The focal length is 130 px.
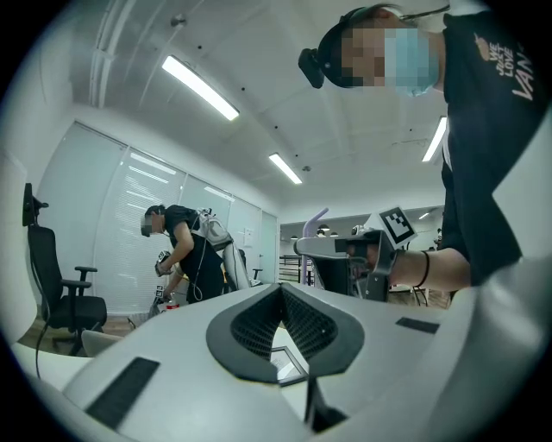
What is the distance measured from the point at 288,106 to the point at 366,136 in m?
2.03

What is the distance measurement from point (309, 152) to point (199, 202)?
3.02 metres

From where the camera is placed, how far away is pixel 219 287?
0.81m

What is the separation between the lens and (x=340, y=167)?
12.117ft

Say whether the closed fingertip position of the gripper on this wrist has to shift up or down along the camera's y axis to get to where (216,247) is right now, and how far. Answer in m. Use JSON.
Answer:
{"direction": "down", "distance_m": 0.137}

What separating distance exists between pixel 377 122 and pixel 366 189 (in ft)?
6.53

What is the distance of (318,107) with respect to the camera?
204.5 centimetres

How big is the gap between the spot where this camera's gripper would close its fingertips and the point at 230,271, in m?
0.86

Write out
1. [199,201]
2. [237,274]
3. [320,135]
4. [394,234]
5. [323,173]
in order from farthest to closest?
[323,173]
[320,135]
[199,201]
[237,274]
[394,234]

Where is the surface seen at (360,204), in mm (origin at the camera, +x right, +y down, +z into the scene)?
(2521, -500, 3534)

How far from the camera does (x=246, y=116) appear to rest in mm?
2147

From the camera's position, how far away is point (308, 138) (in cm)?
286.5

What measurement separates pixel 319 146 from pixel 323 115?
91.6cm

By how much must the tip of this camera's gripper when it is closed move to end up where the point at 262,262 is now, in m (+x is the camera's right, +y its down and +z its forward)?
(-0.419, 1.123, 3.447)

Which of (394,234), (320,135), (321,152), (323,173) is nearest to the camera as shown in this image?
(394,234)

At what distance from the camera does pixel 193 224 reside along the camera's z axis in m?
0.81

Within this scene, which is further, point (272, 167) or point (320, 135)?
point (272, 167)

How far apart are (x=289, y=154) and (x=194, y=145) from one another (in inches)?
92.65

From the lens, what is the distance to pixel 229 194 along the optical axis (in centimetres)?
288.1

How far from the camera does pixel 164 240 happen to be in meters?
1.61

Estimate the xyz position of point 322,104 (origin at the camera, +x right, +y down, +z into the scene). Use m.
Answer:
(0.885, -2.297, 1.960)

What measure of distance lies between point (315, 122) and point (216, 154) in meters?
2.33

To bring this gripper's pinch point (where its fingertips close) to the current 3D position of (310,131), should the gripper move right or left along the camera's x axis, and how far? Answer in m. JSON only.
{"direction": "right", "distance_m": 0.770}

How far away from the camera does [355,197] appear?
11.943 ft

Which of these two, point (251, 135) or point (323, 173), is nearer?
point (251, 135)

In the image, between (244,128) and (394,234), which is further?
(244,128)

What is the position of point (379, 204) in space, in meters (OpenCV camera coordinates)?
(3.009, -0.485, 3.236)
